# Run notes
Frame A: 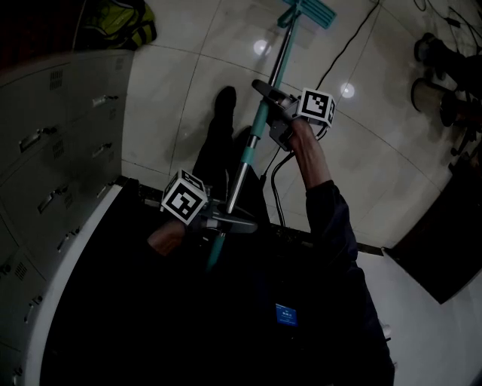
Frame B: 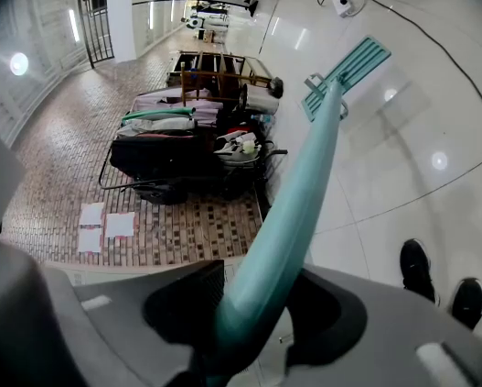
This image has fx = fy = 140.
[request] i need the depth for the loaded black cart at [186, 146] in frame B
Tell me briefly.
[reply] Roughly 87.7 cm from the viewpoint.
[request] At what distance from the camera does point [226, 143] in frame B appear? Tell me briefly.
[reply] 102.5 cm, roughly.
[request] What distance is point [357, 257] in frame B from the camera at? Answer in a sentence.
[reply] It's 45.3 cm away.
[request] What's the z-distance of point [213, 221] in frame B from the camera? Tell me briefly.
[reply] Approximately 114.1 cm.
